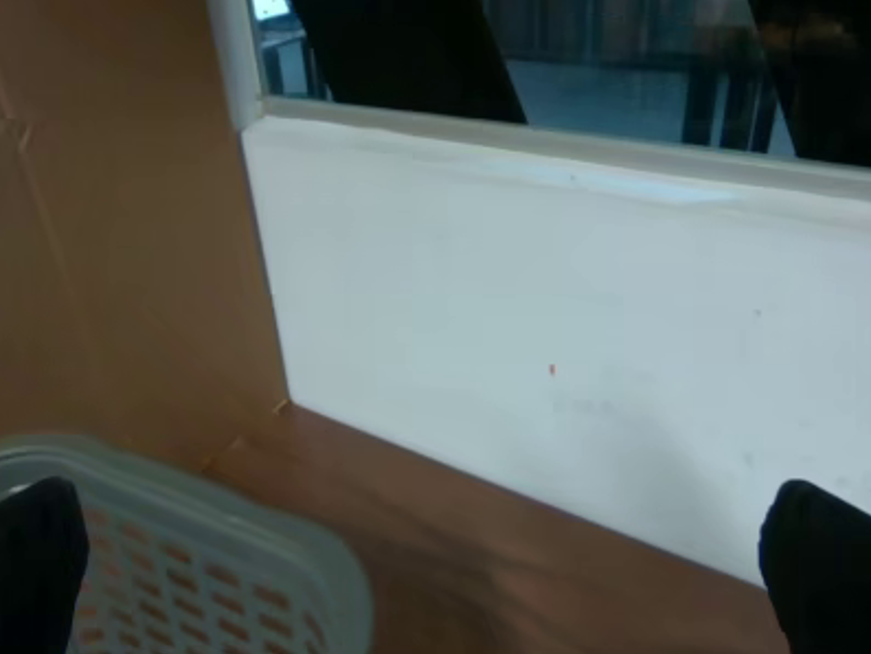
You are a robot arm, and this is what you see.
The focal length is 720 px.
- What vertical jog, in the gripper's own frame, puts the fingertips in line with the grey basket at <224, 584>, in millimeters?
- Down by 260 millimeters.
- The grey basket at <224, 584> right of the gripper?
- No.
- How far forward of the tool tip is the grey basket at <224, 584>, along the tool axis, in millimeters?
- 207 millimeters.
